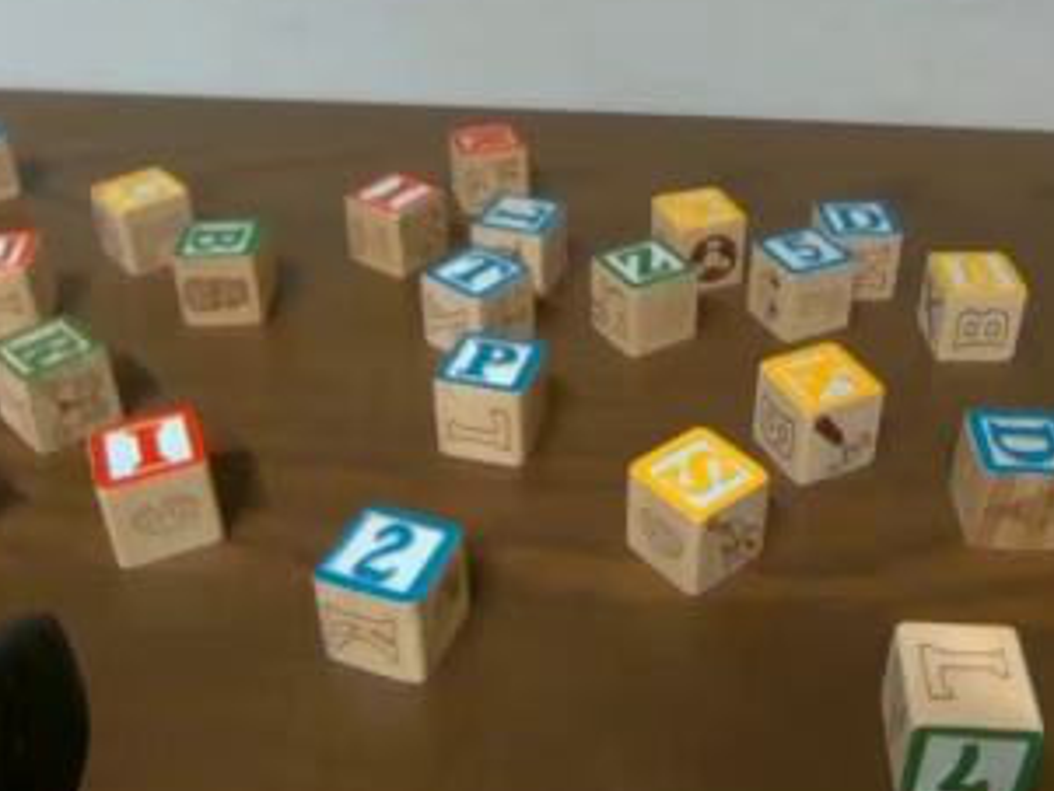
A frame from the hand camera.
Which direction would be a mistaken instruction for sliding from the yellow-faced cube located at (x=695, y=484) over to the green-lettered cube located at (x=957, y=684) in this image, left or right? left
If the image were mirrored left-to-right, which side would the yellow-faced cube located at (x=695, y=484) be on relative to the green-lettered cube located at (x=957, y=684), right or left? right
